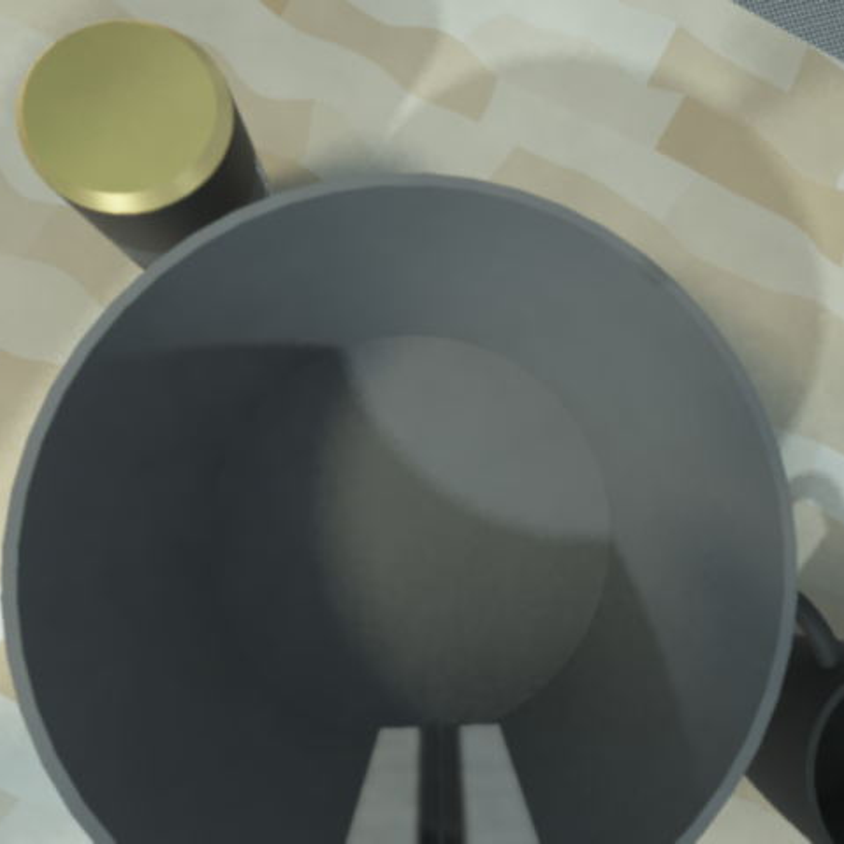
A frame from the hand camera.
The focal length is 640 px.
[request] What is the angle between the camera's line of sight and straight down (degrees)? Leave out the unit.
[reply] 8
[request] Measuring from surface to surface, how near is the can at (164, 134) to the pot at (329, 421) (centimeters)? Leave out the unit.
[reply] 1.7
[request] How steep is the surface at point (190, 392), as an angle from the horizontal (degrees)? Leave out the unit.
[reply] 82
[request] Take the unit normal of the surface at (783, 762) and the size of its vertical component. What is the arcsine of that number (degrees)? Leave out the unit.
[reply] 1
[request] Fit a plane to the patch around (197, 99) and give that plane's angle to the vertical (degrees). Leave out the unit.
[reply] 90
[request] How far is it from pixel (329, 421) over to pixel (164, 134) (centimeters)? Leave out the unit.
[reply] 14.5
